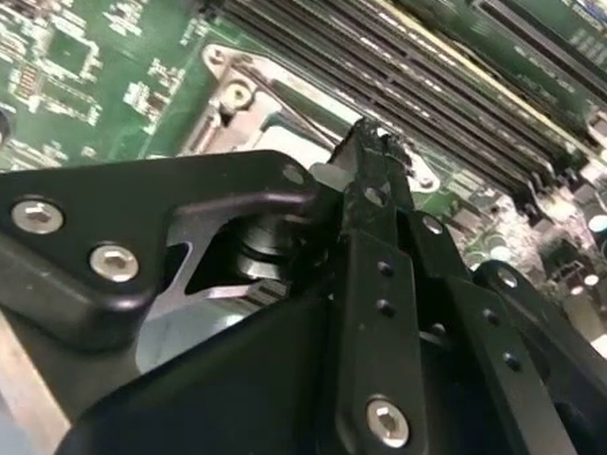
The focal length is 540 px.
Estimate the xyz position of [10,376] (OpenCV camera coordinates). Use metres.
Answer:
(-0.038, 0.019, 0.072)

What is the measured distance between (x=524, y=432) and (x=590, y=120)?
154 millimetres

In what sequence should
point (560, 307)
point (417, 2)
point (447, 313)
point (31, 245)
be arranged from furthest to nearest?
point (560, 307), point (417, 2), point (447, 313), point (31, 245)

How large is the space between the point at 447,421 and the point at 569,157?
5.85 inches

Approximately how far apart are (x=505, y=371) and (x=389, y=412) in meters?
0.024

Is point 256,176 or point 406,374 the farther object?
point 256,176

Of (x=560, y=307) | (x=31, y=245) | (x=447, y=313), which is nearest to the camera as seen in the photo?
(x=31, y=245)

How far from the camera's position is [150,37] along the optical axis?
7.22 inches

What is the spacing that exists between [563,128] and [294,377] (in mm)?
152

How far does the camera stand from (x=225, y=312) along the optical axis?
0.873 feet

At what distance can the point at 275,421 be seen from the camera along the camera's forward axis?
0.218 feet

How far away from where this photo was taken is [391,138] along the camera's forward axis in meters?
0.155

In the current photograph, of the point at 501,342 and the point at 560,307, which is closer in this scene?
the point at 501,342

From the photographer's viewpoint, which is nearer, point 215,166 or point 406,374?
point 406,374

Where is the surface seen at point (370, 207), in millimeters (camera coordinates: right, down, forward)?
(15, -5, 117)

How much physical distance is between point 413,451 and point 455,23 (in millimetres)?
146

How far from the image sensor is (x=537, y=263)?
23.5cm

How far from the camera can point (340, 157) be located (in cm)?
15.0

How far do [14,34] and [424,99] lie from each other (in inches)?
5.77

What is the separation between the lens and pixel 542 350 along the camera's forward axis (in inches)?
3.96

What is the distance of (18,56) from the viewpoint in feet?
0.636

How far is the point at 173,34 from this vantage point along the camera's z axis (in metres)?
0.182

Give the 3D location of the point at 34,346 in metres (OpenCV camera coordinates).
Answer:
(-0.033, 0.015, 0.069)
